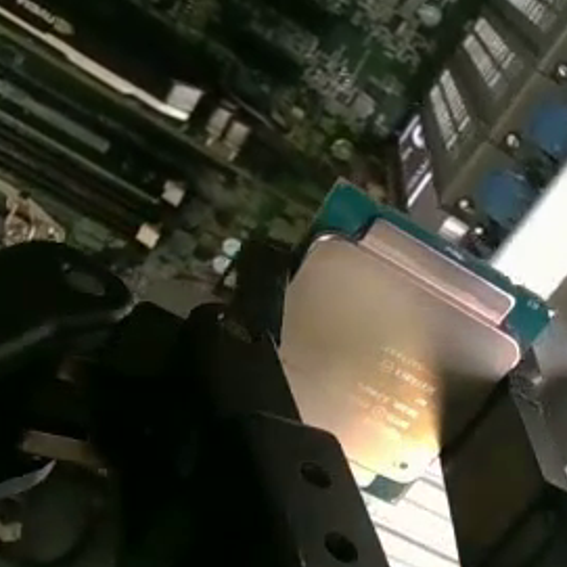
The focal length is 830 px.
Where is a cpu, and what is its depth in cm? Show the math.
Pixel: (390, 356)
Endpoints: (287, 286), (476, 409)
Size in the image = √((476 - 287)² + (409 - 286)²) = 225 px
Real size ≈ 4.0 cm
Distance = focal length · real size / size in the image = 830 · 4.0 / 225 = 14.8 cm
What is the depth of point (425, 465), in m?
0.154
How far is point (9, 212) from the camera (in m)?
0.333
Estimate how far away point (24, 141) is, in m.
0.318
